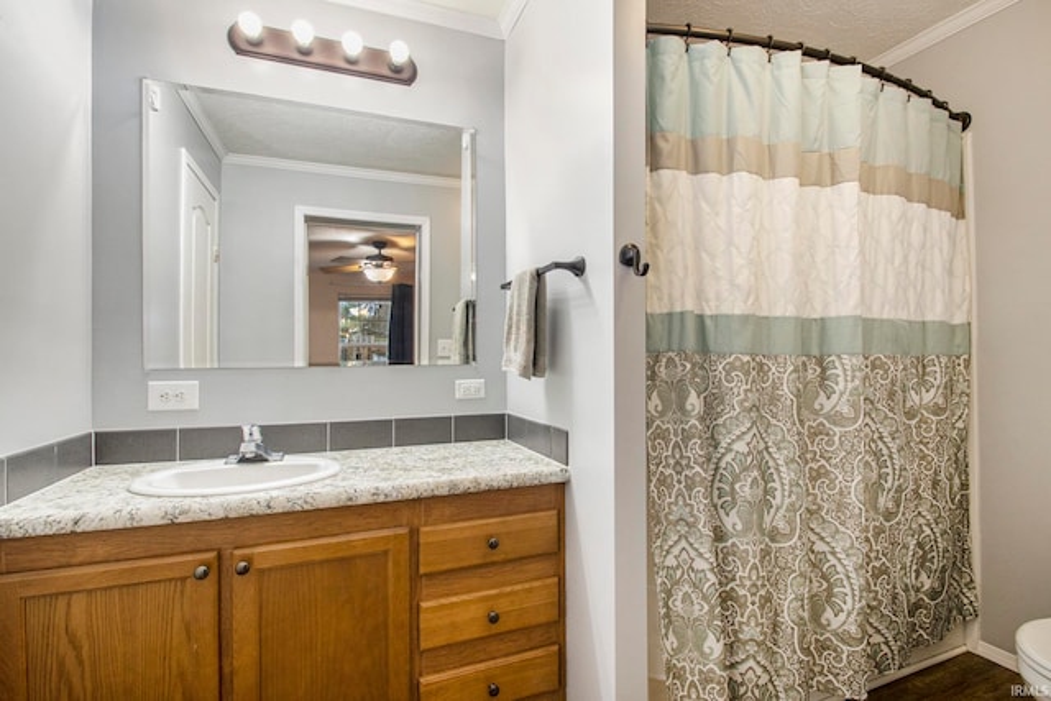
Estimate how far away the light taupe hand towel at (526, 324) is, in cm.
167.2
